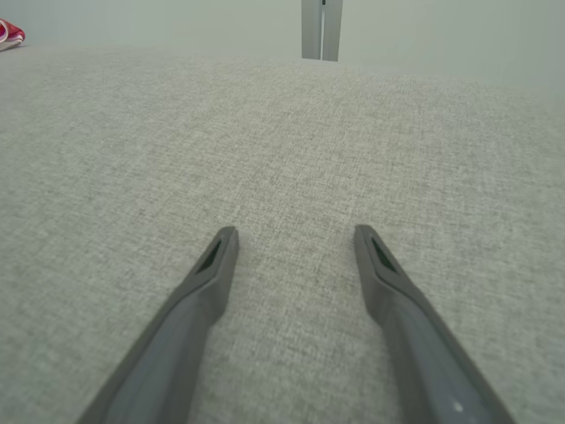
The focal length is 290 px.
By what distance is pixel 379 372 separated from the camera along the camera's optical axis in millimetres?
72

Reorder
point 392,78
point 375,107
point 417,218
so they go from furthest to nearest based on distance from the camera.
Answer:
point 392,78 > point 375,107 > point 417,218

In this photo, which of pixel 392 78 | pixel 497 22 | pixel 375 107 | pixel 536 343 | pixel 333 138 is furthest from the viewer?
pixel 497 22

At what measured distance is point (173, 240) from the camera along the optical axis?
10.2 centimetres

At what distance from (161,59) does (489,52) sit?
518mm

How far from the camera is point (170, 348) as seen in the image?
63 millimetres

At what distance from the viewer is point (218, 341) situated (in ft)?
0.258

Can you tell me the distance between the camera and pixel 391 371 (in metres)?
0.072

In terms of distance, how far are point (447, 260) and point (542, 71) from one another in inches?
22.93

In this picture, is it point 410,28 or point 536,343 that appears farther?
point 410,28

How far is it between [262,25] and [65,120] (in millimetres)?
511

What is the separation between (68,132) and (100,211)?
0.256ft

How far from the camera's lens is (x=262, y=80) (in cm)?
20.4

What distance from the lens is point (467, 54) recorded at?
18.89 inches

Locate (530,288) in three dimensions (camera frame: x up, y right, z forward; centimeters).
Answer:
(-2.3, 7.6, 8.6)

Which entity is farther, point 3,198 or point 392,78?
point 392,78

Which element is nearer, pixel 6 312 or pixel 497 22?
pixel 6 312

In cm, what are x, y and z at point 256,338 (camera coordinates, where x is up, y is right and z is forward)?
(-3.4, -0.7, 7.9)

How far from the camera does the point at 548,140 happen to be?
5.58 inches

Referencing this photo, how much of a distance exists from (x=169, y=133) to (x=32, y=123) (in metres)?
0.093

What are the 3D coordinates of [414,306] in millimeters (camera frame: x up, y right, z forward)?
(-24, 33, 72)

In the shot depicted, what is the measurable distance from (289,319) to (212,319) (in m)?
0.021

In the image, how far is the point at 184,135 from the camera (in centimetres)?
14.9
